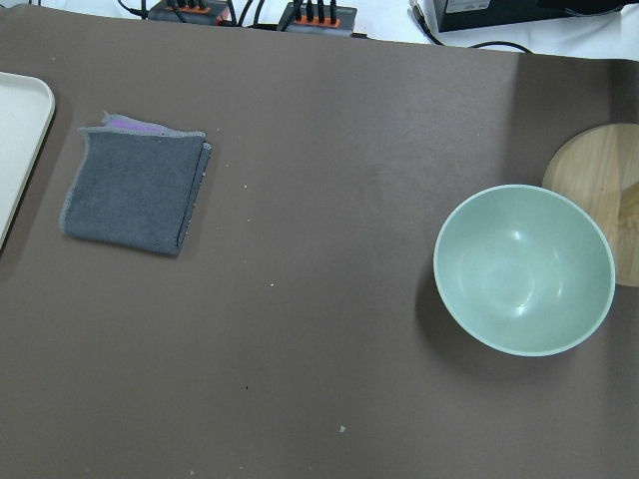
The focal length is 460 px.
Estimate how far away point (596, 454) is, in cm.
36.7
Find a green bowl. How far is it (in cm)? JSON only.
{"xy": [524, 263], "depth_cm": 39.8}
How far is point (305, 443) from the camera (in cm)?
39.0
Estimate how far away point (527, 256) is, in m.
0.398
